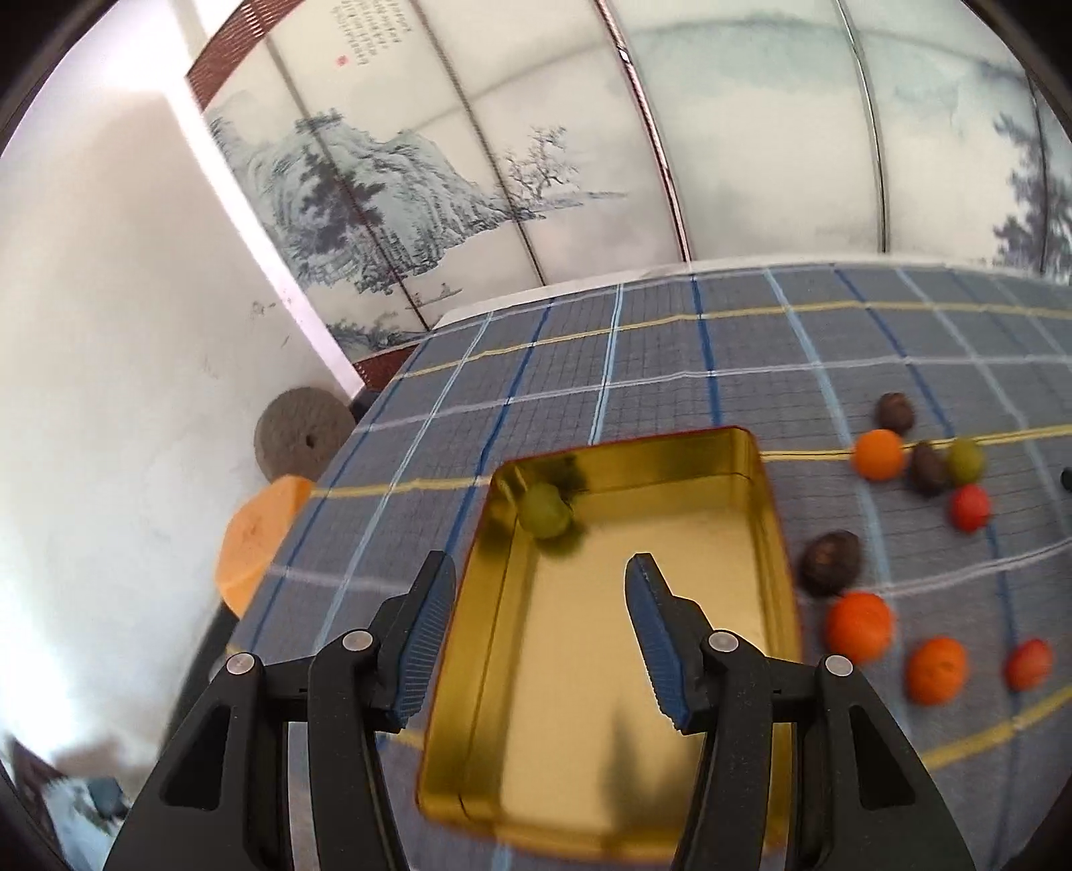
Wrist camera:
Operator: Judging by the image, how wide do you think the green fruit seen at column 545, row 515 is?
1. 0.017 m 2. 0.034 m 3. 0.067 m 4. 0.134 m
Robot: 2
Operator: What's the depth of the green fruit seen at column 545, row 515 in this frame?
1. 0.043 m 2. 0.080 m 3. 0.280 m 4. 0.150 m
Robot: 3
